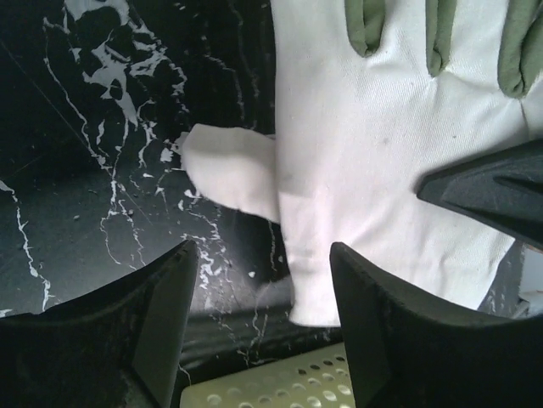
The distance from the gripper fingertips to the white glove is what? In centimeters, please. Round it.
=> 7
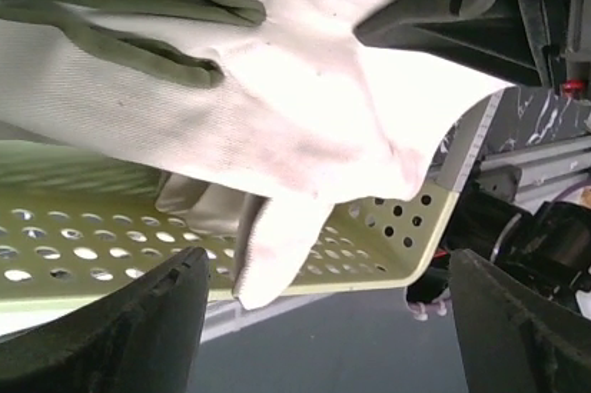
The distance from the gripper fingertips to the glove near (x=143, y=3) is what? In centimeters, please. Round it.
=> 10
